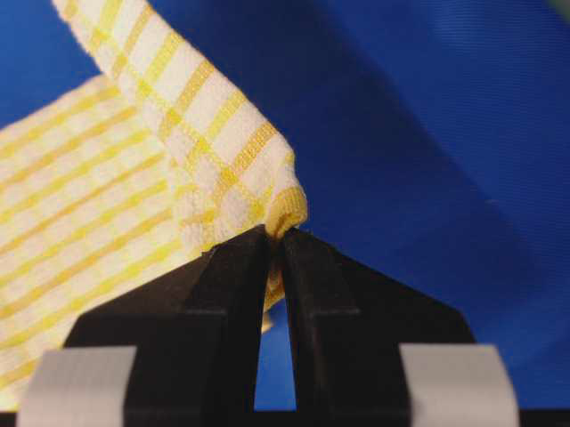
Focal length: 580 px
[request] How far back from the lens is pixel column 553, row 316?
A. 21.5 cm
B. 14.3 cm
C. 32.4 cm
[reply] A
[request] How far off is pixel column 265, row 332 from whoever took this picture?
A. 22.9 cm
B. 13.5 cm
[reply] A
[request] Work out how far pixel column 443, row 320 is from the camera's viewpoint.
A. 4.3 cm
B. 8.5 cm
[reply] B
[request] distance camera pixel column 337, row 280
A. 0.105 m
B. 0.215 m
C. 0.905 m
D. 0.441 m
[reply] A
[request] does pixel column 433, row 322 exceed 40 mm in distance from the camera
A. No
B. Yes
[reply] B
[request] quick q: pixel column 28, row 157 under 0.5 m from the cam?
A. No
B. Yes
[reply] B
